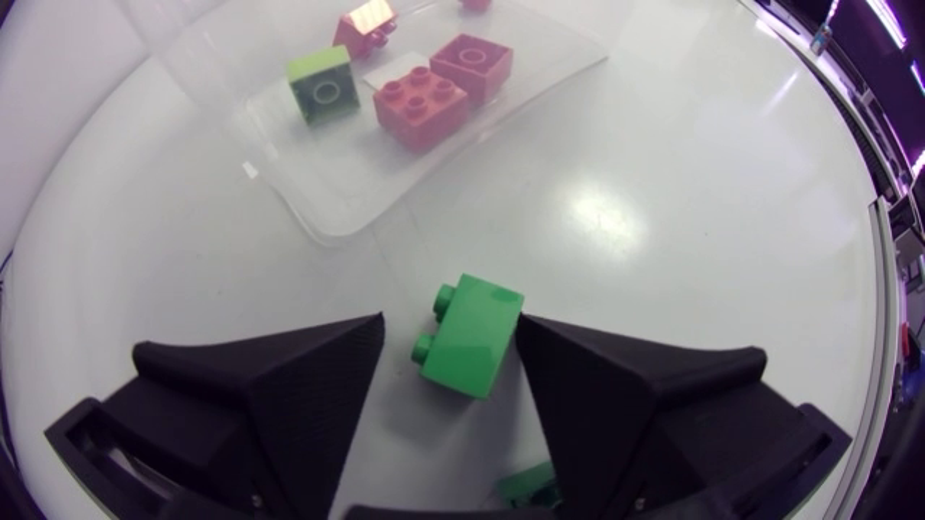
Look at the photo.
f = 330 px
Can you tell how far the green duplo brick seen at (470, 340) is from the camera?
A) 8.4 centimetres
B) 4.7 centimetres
A
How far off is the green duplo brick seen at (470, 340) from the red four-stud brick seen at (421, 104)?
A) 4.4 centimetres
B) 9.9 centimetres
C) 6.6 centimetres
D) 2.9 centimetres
B
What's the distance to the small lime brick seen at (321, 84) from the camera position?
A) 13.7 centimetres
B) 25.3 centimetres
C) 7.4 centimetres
A
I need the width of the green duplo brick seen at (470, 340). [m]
0.020 metres.
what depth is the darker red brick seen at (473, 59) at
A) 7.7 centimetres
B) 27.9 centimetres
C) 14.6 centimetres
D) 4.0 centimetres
C
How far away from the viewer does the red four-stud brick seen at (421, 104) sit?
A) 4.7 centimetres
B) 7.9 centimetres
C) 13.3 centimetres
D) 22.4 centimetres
C
